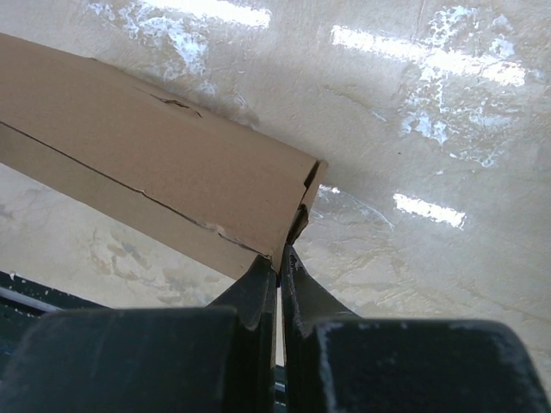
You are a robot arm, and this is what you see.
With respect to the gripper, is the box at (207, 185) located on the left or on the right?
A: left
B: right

A

